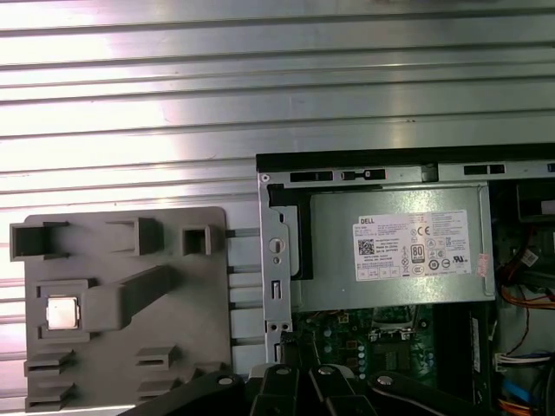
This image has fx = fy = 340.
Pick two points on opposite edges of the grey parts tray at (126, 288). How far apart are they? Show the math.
Real size ≈ 21.7 cm
Opposite edges: (26, 313), (227, 303)
Size in the image = sqrt((227 - 26)^2 + (313 - 303)^2) = 201 px
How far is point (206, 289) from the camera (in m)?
0.37
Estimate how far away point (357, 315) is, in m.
0.36
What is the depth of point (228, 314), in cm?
37.4
